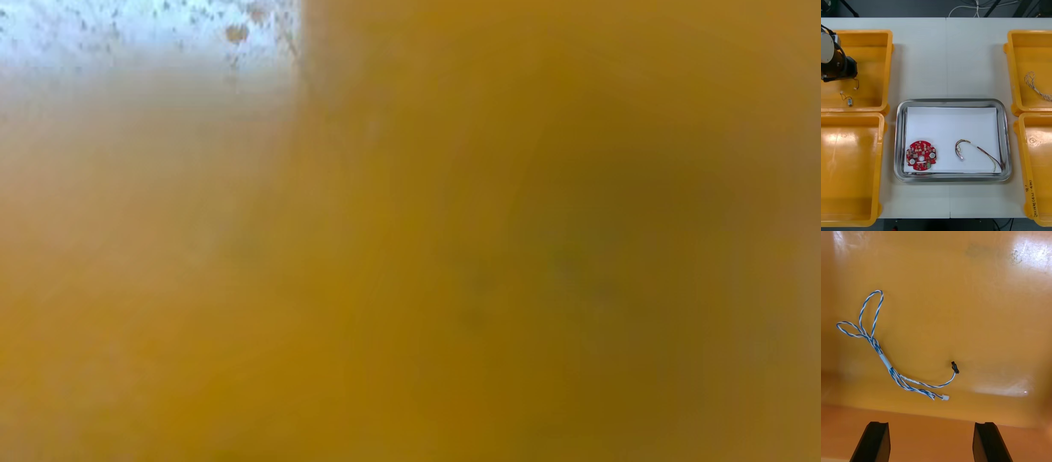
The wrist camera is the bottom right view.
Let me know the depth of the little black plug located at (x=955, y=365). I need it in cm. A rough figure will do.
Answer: Looks like 21 centimeters.
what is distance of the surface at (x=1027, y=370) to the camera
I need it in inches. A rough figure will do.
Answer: About 9 inches from the camera.
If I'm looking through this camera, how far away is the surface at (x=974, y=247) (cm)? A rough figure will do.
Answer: Approximately 17 centimeters.
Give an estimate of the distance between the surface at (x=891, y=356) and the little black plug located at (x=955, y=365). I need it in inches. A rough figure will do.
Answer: ~3 inches
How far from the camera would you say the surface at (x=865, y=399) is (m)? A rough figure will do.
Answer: 0.24 meters, roughly.
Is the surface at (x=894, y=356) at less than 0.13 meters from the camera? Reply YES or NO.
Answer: NO
